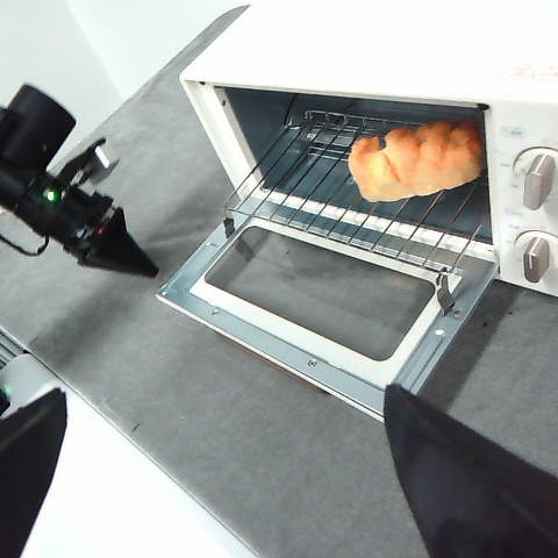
> Please say distance from gripper finger tip until the cream-white boxy toaster oven @ column 347, row 290. Use cm.
42.0 cm
> For alignment with the small lumpy golden-orange bread @ column 435, row 157, how should the TCP move sideways and vertically in the tool frame, in cm?
right by 16.8 cm, up by 1.0 cm
> Is the gripper going to be short of the small lumpy golden-orange bread @ column 435, row 157 even after moving 50 cm in the direction it points?
nope
